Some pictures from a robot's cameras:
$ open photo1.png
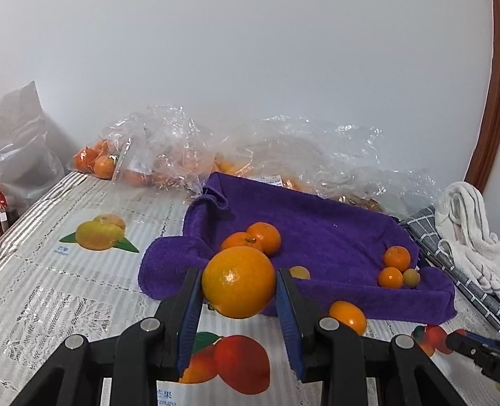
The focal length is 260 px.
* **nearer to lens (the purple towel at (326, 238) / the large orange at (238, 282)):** the large orange
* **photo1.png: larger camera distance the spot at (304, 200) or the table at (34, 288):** the spot at (304, 200)
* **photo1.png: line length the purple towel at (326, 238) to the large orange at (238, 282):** 28 centimetres
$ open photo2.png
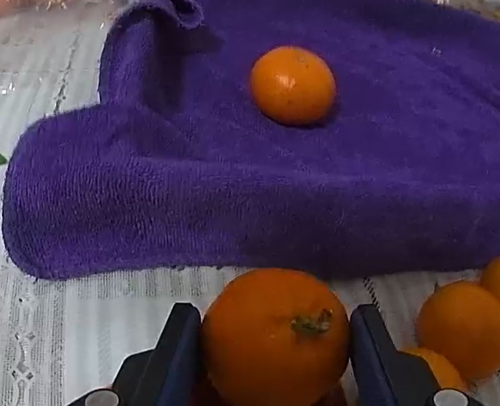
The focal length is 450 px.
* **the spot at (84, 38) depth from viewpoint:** 24 centimetres
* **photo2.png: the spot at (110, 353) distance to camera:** 13 centimetres
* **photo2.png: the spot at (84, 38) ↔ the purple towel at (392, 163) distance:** 19 centimetres
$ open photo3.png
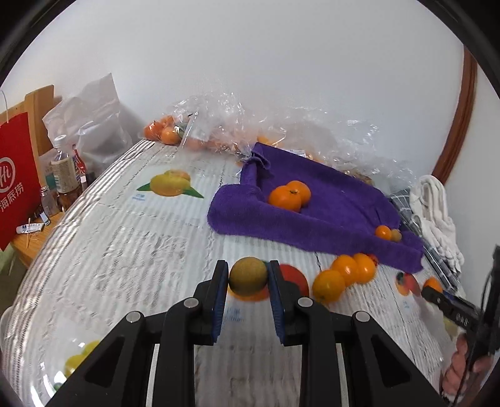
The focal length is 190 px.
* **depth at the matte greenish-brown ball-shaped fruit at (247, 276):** 11 centimetres
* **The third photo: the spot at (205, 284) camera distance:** 9 centimetres
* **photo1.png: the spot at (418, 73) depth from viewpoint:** 45 centimetres
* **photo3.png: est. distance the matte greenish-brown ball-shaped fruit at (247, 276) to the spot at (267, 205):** 10 centimetres
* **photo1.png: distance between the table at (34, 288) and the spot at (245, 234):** 21 centimetres
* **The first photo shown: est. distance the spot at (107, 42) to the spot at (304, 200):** 48 centimetres
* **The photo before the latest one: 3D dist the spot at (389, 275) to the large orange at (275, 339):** 8 centimetres
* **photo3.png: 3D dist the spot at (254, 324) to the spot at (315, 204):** 22 centimetres
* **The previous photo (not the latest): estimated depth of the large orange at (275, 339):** 10 centimetres
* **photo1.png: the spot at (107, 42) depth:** 37 centimetres
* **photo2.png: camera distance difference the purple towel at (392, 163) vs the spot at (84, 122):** 7 centimetres
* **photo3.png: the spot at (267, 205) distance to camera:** 20 centimetres
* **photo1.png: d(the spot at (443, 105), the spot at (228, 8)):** 55 centimetres
